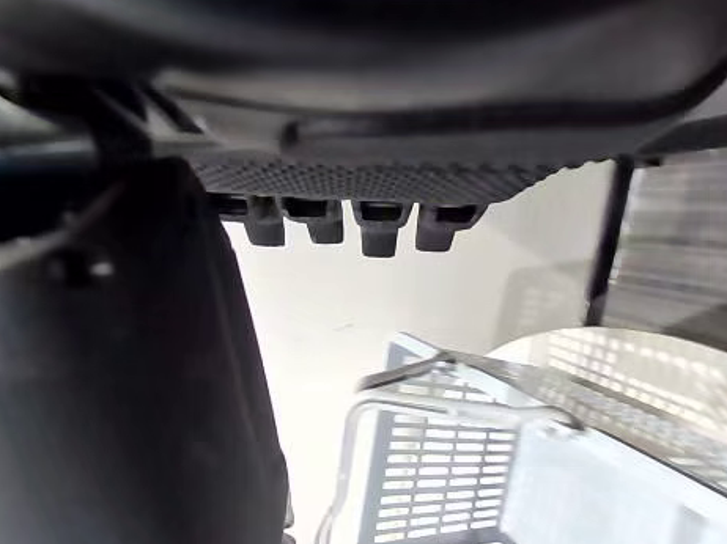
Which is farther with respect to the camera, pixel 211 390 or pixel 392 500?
pixel 392 500

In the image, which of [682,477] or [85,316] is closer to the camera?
[85,316]

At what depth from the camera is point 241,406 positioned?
0.212ft

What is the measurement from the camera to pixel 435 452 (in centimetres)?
49.4

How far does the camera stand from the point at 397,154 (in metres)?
0.06

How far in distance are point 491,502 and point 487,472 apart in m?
0.04

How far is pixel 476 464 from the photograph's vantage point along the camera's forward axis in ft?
1.71

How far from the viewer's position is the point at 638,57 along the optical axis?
0.05m

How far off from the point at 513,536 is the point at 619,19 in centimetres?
60.7

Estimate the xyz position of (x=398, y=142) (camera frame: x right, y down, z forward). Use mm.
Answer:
(4, -15, 55)

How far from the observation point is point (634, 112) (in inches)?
2.19

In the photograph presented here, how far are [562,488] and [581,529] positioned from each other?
0.132 ft

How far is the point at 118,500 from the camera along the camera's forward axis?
2.04 inches

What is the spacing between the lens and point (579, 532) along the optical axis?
464 mm

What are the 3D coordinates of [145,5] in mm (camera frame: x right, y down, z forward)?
(-19, -23, 42)

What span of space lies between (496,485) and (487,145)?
56.2 centimetres

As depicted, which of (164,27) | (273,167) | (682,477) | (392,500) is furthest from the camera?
(392,500)
